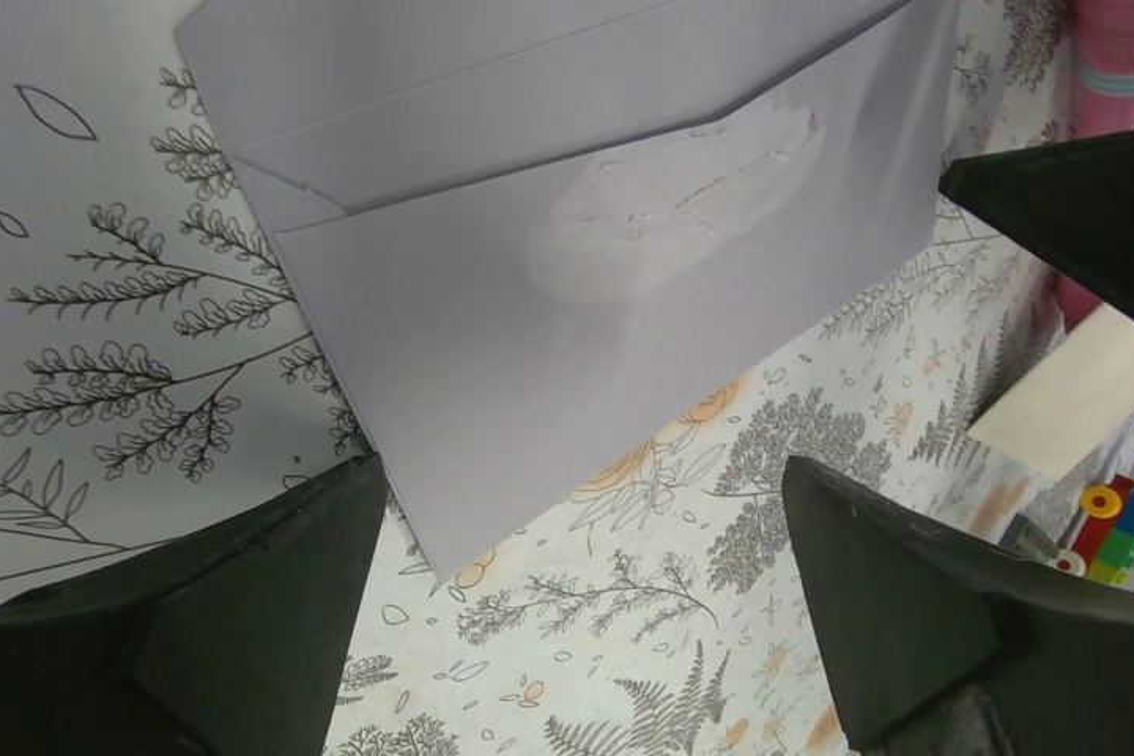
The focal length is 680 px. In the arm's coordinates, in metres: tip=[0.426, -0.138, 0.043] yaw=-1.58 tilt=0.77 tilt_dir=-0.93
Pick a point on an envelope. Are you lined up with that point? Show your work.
Envelope: at (580, 192)
Where the gripper would land if it went straight down: (510, 420)
Offset right in the picture ≈ 0.020 m
Offset up in the picture ≈ 0.054 m
Picture right, in the arm's axes = (cos(yaw), sin(yaw)) = (cos(-1.58), sin(-1.58)) = (-0.009, -1.000)
Picture up, in the arm's axes = (-sin(yaw), cos(yaw)) = (1.000, -0.009)
Move = offset right * picture right + offset up * picture up = 0.020 * (-0.009, -1.000) + 0.054 * (1.000, -0.009) = (0.054, -0.020) m
New position = tip + move = (0.426, -0.138) + (0.054, -0.020) = (0.480, -0.158) m
Distance to move = sqrt(0.054^2 + (-0.020)^2) = 0.058 m
Lined up (within 0.02 m)? 0.058 >= 0.02, so no
